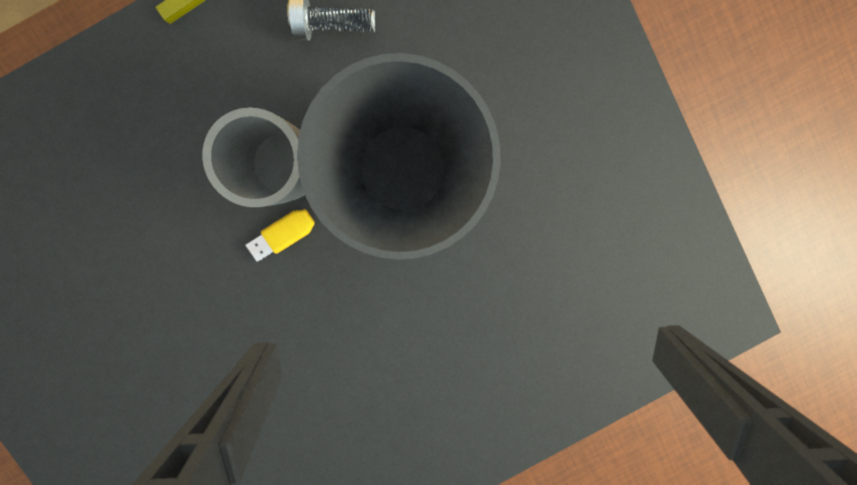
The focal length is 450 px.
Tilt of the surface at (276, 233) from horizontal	1°
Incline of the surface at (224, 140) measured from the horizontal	90°
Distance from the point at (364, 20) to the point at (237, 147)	98 mm
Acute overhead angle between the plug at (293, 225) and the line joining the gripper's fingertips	30°
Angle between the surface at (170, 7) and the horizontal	1°
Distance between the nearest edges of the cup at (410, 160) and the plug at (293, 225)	34 mm
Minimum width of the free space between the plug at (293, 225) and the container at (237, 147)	7 mm
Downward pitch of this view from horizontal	83°
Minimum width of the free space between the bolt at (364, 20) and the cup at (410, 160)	48 mm
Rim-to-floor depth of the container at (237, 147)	54 mm
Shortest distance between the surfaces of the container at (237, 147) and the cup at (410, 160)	11 mm
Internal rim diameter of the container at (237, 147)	38 mm
